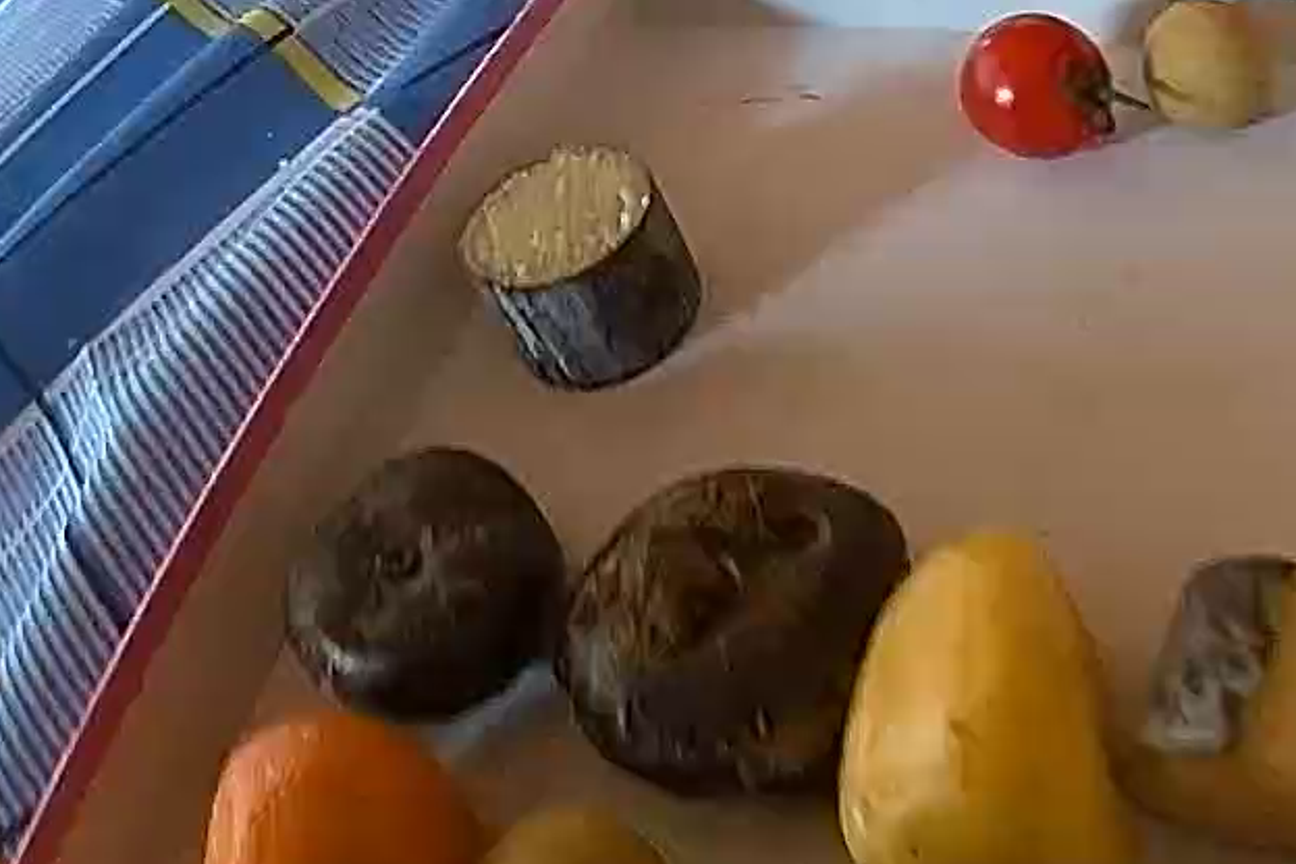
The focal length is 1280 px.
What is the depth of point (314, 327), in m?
0.21
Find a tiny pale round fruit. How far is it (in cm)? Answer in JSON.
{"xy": [1205, 61], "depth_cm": 18.5}
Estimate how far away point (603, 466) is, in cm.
20.9
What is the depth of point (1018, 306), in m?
0.20
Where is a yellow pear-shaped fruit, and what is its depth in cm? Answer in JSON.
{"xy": [977, 742], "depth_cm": 13.1}
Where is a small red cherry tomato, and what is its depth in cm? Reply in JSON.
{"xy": [1037, 86], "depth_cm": 19.2}
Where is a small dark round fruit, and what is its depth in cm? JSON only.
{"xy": [426, 607], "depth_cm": 17.5}
